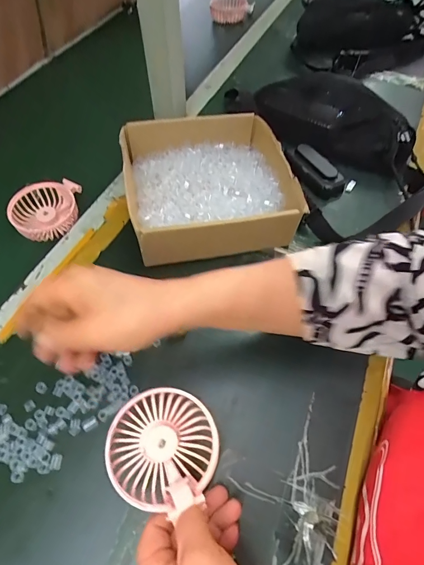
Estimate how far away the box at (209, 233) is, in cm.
47.8
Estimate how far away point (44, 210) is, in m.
0.475
